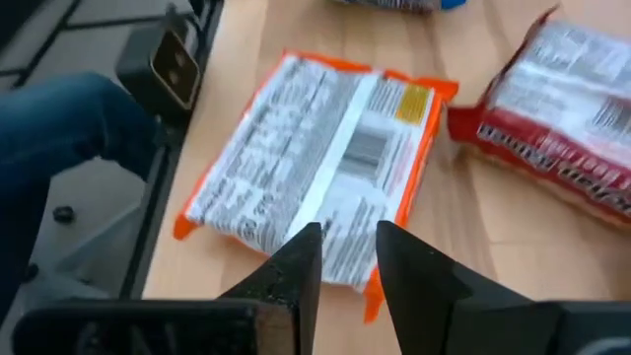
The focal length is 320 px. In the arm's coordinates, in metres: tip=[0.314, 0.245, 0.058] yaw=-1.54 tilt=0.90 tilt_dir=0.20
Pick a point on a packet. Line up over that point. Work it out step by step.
Packet: pixel (546, 123)
Going straight down, the gripper lands at: (356, 258)
Gap right in the image ≈ 0.091 m
Gap up in the image ≈ 0.056 m
Image right, in the arm's axes = (cos(yaw), sin(yaw)) = (cos(-1.54), sin(-1.54)) = (0.031, -1.000)
Image up, in the arm's axes = (-sin(yaw), cos(yaw)) = (1.000, 0.031)
Move = gap right * image right + gap up * image up = 0.091 * (0.031, -1.000) + 0.056 * (1.000, 0.031) = (0.059, -0.089) m
New position = tip + move = (0.314, 0.245) + (0.059, -0.089) = (0.373, 0.156) m
Distance to move = sqrt(0.059^2 + (-0.089)^2) = 0.107 m
Lined up before moving (within 0.02 m)? 0.107 >= 0.02, so no
